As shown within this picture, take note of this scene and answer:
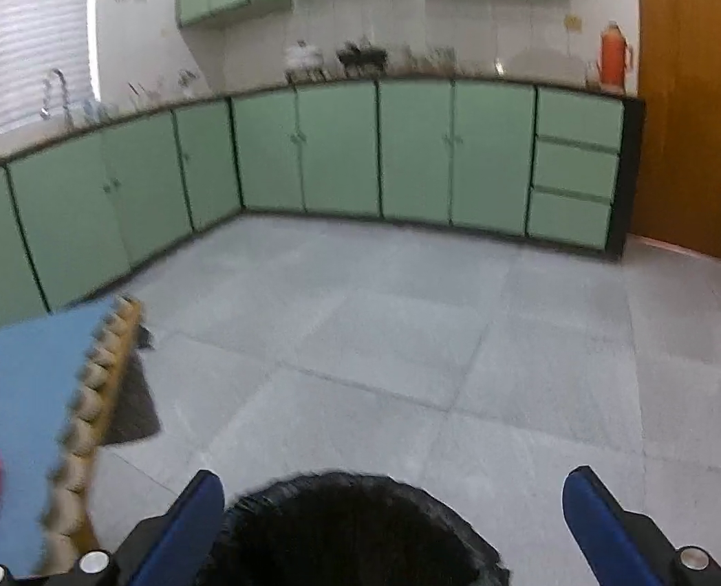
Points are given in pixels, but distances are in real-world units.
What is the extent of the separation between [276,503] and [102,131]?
5.843ft

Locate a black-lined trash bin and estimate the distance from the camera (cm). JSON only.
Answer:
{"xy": [462, 549], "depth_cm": 36.5}

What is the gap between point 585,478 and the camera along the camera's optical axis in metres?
0.09

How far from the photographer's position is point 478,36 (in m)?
1.93

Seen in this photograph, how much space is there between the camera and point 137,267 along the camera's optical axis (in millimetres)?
1912

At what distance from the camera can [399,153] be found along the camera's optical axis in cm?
189.9

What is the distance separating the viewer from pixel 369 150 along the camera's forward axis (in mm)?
1957

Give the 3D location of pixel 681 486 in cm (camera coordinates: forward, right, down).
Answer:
(64.7, 69.5, 39.8)

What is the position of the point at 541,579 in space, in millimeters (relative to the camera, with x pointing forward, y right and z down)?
(543, 303, 477)

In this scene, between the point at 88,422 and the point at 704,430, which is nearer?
the point at 88,422

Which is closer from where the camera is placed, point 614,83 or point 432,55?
point 614,83

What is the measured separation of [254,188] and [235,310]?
116.3 centimetres

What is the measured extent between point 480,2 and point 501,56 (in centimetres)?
34.1

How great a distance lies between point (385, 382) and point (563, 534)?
0.57 meters

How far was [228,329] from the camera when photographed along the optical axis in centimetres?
133.3

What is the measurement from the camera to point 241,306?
4.822 ft

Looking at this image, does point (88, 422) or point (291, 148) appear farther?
point (291, 148)

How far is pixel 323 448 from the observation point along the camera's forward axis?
0.87 meters
